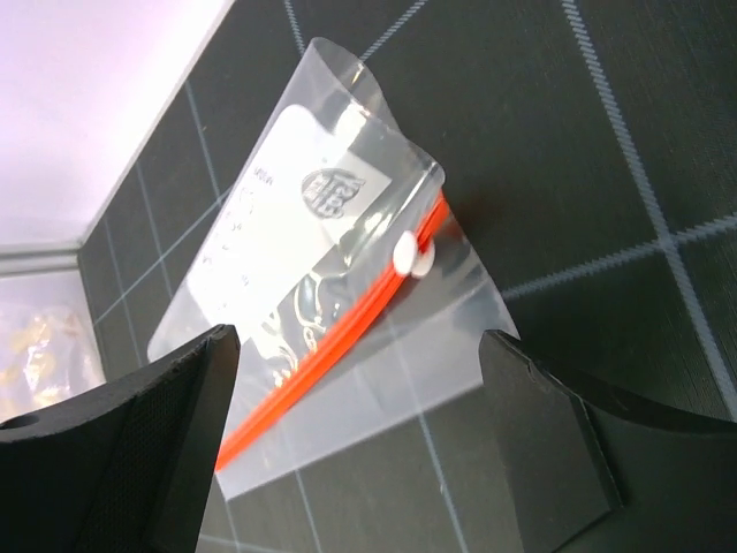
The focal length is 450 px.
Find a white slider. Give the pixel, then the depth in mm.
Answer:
(407, 256), 160 mm

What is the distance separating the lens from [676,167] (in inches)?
4.48

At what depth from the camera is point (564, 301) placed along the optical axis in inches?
5.44

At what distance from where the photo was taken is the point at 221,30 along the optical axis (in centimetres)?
24.6

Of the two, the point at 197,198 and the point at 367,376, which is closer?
the point at 367,376

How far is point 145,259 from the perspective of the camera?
1.202 ft

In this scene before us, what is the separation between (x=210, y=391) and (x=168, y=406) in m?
0.022

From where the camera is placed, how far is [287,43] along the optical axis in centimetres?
21.1

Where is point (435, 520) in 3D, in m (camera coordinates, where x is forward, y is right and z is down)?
(0.186, 0.027, 0.100)

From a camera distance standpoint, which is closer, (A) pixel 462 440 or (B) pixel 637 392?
(B) pixel 637 392

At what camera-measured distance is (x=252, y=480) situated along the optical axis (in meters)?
0.291

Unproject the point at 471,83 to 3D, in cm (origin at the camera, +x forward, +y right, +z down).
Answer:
(15.0, 3.4, -6.5)

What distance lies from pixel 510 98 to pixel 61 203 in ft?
1.434

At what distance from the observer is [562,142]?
5.21 inches

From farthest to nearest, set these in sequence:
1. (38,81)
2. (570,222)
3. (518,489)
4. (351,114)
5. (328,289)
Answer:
(38,81) → (328,289) → (351,114) → (570,222) → (518,489)

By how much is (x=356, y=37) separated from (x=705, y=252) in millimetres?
145

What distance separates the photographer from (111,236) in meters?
0.419

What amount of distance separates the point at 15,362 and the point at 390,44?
453 millimetres
